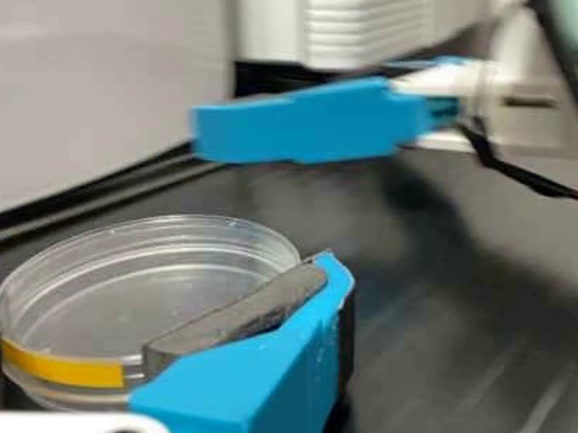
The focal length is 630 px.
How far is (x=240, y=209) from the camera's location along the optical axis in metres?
0.318

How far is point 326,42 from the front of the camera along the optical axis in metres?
0.417

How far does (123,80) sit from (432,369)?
237 mm

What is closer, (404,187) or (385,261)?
(385,261)

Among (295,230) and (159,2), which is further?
(159,2)

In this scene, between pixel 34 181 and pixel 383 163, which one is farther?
pixel 383 163

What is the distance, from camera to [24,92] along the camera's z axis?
30.1cm

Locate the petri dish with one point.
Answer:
(156,266)

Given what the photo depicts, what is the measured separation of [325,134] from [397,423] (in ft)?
0.475

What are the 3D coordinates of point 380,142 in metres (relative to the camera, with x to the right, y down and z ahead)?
(0.041, -0.033, 0.279)

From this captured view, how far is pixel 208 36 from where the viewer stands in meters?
0.396

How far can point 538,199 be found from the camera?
1.035ft

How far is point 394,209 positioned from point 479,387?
0.448ft

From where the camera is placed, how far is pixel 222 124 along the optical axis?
29.5 centimetres

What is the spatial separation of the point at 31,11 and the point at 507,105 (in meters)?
0.216

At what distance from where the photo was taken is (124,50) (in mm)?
343

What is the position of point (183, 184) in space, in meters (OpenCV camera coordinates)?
(-0.061, -0.019, 0.368)

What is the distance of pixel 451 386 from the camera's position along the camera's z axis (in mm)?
187
